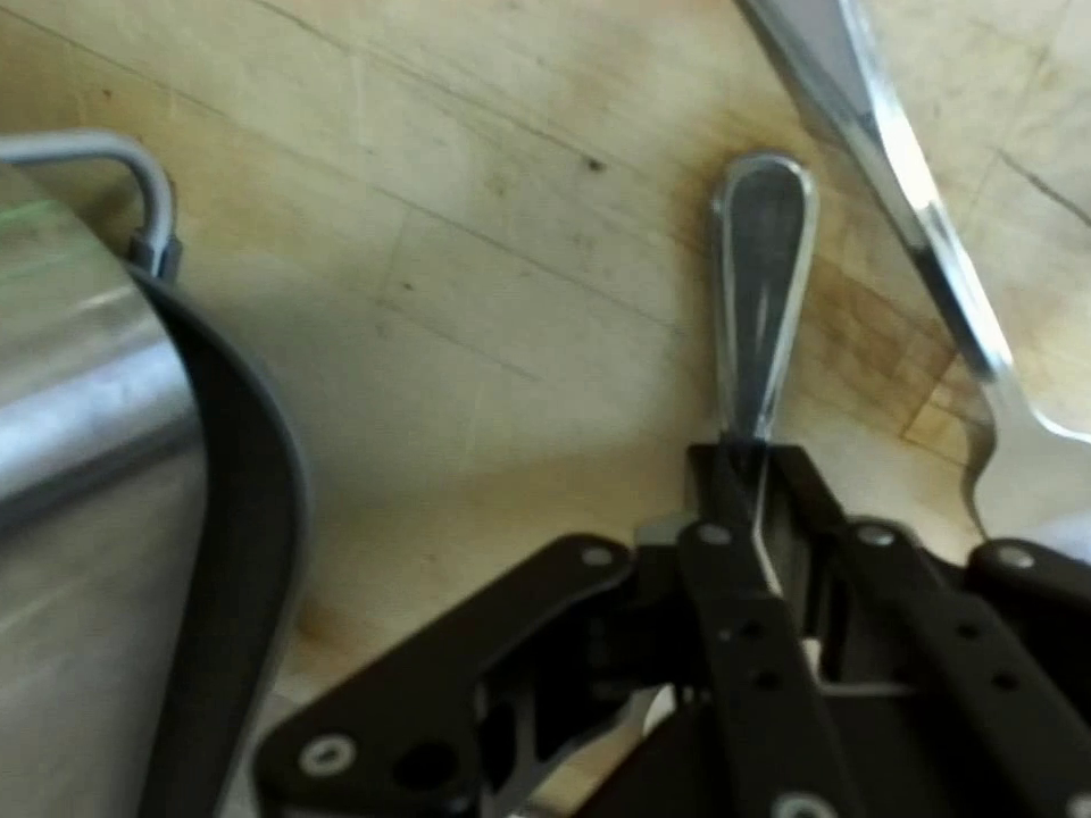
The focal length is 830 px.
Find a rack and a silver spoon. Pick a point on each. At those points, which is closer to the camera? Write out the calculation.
Rack: at (27, 398), depth ≈ 10.2 cm
Silver spoon: at (764, 260), depth ≈ 15.5 cm
Comparison: 10.2 < 15.5
Closer: rack
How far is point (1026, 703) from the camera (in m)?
0.084
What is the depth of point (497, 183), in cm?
16.4
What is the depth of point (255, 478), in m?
0.140
